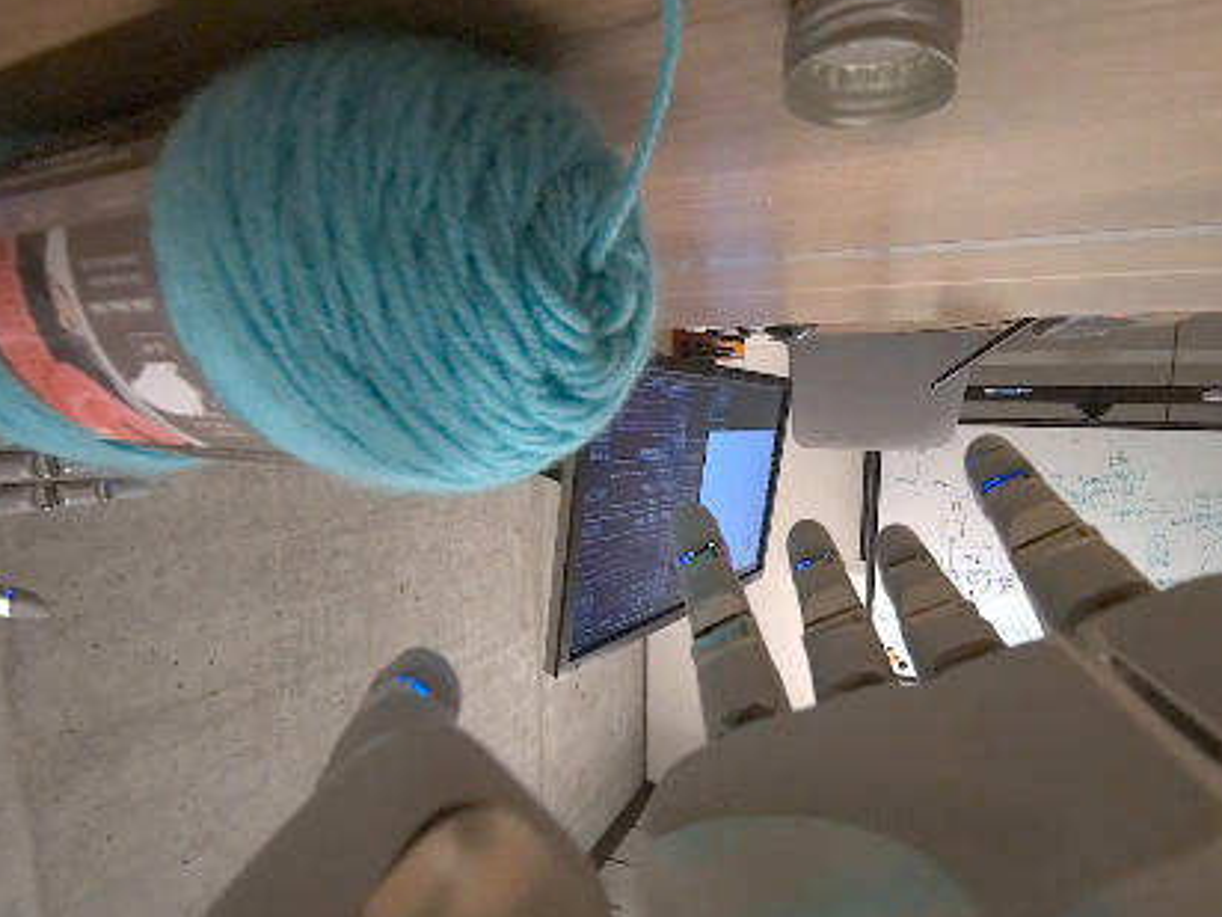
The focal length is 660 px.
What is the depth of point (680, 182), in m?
0.253
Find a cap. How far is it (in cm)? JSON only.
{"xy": [876, 40], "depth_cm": 12.8}
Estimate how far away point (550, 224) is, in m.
0.142
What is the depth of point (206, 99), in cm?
14.2
